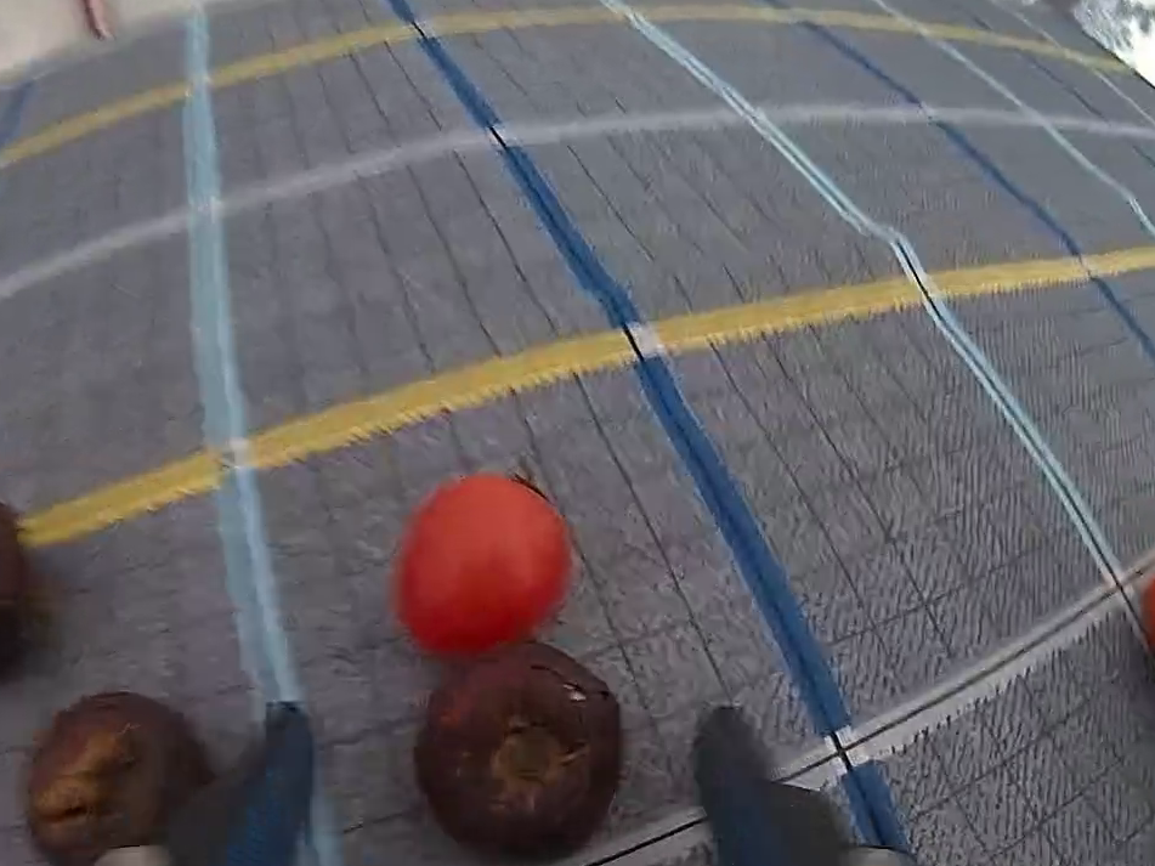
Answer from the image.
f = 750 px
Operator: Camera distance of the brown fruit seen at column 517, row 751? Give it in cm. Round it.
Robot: Depth: 11 centimeters.
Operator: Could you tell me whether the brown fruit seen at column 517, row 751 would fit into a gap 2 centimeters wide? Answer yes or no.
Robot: no
